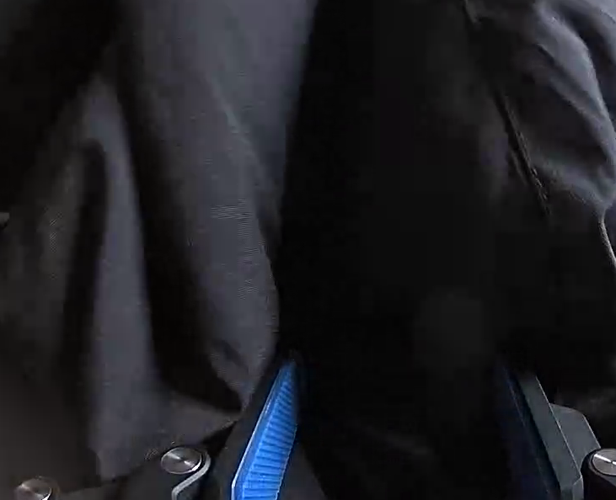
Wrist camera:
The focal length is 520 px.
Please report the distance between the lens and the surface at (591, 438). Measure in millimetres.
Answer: That's 73 mm.
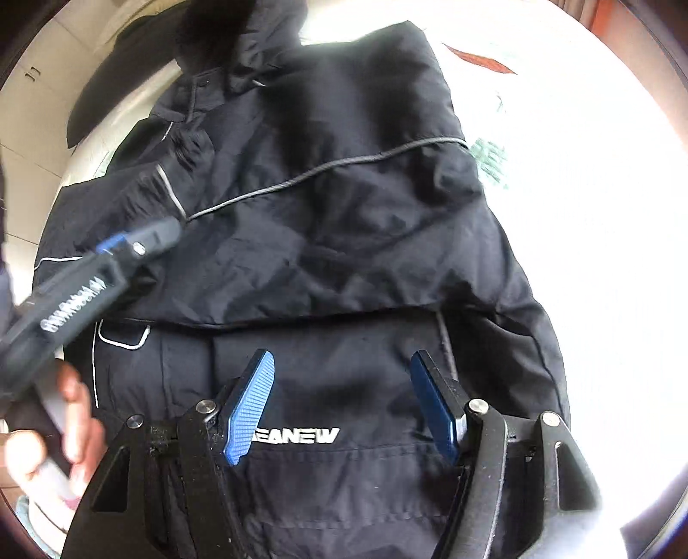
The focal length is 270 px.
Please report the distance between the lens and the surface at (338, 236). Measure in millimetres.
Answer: That's 132 mm.
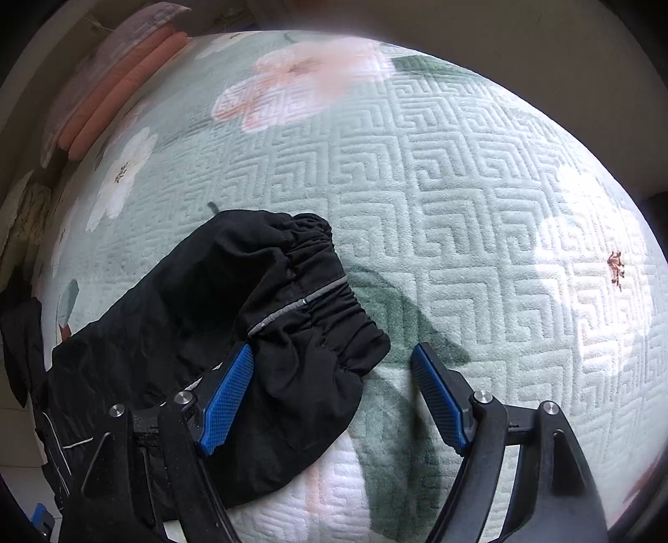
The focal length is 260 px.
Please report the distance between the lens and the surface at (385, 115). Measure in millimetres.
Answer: That's 156 mm.
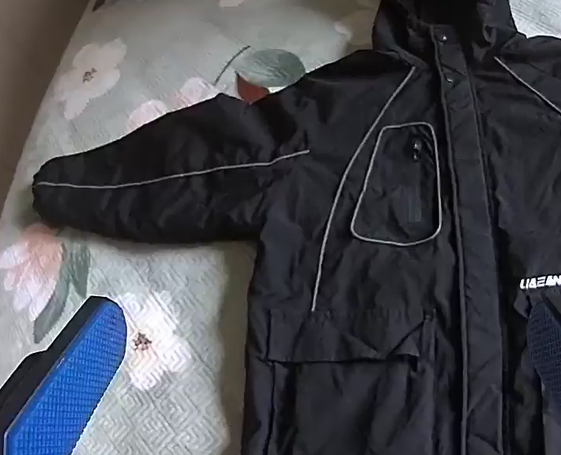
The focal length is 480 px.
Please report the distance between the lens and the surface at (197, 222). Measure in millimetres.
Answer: That's 620 mm.
